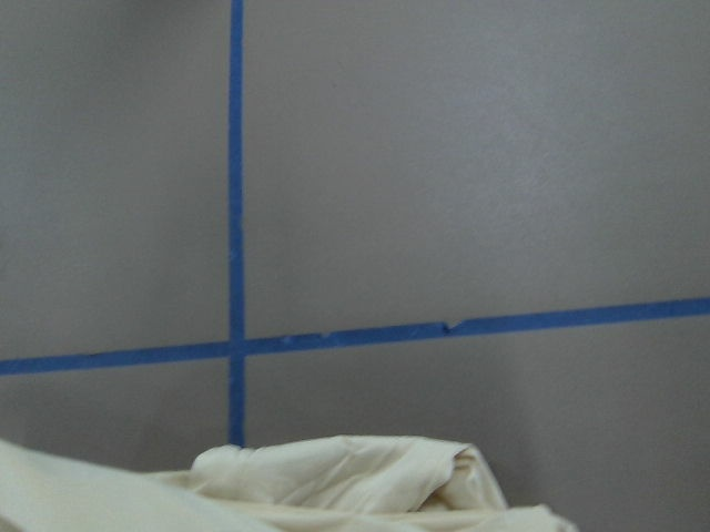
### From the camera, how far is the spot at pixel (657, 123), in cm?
~33.0 cm

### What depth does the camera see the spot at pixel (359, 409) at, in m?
~0.294 m

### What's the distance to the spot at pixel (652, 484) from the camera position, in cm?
~26.4 cm

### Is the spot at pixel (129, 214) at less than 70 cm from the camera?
yes

